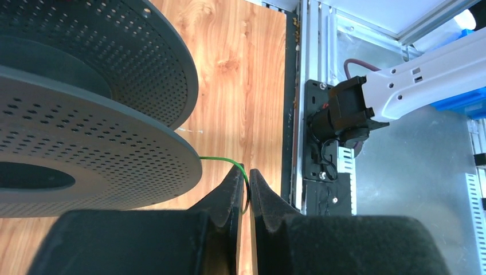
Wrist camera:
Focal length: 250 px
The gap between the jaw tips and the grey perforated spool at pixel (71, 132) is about 9 centimetres.
